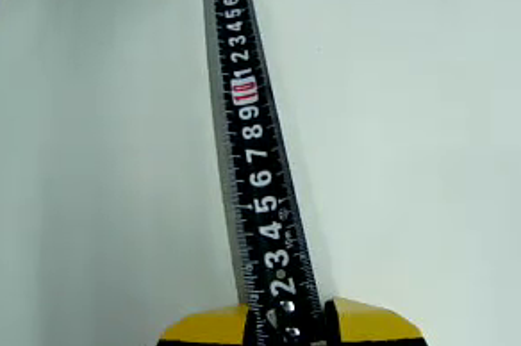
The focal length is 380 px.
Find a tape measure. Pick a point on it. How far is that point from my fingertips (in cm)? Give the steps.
Where the fingertips would meet: pixel (291, 300), depth: about 12.5 cm
Tape measure: pixel (272, 252), depth: about 12.7 cm
Ahead = object depth - fingertip depth = 12.7 - 12.5 = 0.2 cm
Right of the fingertips: about -0.7 cm
Down from the fingertips: about -1.8 cm
Distance = sqrt(ahead^2 + right^2 + down^2) = sqrt(0.2^2 + (-0.7)^2 + (-1.8)^2) = 1.9 cm
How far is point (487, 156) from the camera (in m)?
0.147
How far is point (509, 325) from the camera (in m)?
0.111
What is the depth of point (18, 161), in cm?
15.8
